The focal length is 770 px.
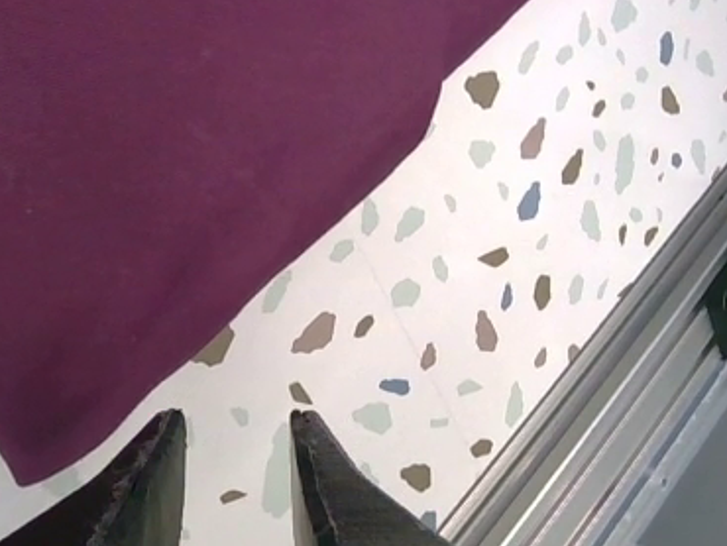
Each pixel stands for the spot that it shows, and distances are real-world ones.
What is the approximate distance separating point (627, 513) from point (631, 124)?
0.204 metres

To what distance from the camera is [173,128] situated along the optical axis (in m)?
0.188

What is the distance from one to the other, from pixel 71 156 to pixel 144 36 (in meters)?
0.035

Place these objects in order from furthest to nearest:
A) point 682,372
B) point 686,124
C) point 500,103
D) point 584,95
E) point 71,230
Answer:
point 682,372
point 686,124
point 584,95
point 500,103
point 71,230

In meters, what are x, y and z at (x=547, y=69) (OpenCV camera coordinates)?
(0.077, -0.086, 0.337)

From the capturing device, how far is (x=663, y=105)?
39.8 centimetres

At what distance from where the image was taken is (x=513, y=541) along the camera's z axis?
0.368 m

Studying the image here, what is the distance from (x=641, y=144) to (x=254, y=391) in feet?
0.788

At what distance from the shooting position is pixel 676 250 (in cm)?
42.6

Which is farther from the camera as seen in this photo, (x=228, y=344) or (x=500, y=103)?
(x=500, y=103)

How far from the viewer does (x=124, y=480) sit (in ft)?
0.333

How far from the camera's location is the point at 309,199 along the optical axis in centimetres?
21.6

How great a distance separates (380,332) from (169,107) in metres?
0.135

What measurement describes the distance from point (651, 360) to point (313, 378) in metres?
0.227

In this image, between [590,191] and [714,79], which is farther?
[714,79]

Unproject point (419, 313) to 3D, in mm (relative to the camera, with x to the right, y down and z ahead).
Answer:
(21, 16, 306)

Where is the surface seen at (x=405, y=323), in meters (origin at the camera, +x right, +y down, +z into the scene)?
(0.016, 0.020, 0.302)

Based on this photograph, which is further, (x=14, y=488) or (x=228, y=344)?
(x=228, y=344)

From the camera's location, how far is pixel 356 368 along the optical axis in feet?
0.947

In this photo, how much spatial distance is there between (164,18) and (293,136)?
46mm

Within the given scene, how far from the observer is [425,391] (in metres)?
0.314

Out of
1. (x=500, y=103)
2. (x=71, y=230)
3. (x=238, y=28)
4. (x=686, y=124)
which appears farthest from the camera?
(x=686, y=124)

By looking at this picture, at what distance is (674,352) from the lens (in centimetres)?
43.9
